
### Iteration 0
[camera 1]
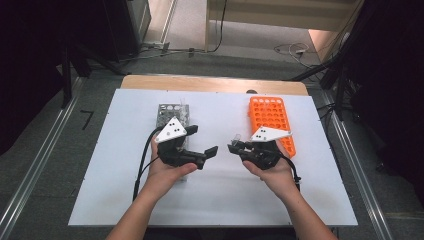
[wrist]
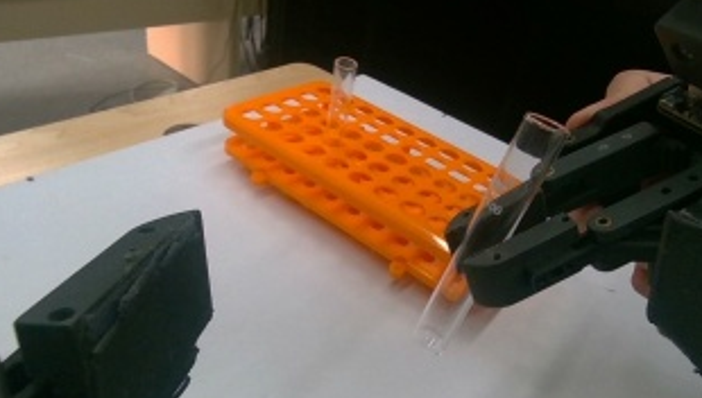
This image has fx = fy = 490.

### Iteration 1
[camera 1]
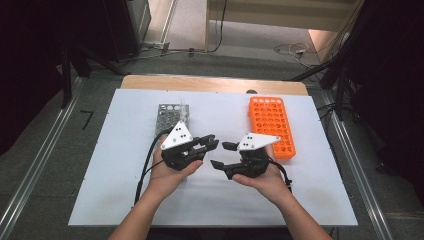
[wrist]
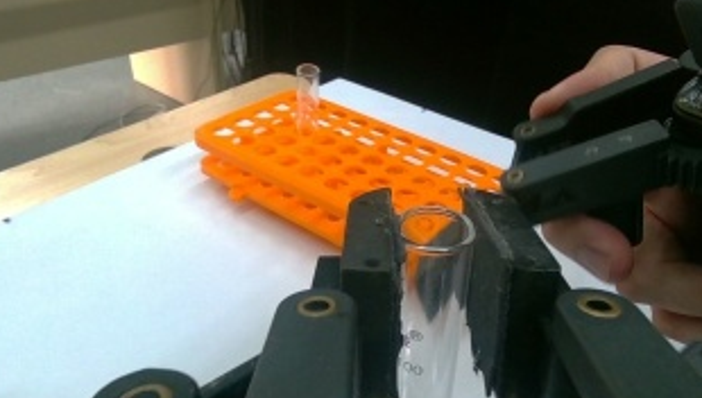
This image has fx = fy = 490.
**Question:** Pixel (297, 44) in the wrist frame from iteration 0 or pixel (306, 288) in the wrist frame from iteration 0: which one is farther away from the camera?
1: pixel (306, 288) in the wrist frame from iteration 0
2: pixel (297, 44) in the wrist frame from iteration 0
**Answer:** 2

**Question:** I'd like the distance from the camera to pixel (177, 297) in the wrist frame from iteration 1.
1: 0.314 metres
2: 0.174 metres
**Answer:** 1

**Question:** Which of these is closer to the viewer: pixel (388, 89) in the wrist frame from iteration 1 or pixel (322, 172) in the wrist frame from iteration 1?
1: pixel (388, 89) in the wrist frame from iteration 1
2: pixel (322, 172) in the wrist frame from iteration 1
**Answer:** 2

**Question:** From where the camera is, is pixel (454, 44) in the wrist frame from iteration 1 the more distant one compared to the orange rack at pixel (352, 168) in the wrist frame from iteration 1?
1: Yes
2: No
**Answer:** 1

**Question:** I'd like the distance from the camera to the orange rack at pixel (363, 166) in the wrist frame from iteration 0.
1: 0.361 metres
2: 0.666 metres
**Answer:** 1

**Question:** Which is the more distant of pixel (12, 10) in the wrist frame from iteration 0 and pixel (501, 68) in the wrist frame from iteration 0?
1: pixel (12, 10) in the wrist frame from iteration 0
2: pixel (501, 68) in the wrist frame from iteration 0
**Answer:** 1

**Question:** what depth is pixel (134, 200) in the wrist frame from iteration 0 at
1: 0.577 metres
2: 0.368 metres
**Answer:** 2

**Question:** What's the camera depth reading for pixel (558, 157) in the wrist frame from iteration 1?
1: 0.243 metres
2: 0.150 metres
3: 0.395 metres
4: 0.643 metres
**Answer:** 2

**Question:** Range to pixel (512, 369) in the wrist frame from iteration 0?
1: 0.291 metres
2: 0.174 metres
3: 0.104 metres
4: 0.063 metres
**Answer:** 1

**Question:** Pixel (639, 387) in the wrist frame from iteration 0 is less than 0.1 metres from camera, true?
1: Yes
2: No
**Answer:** 2

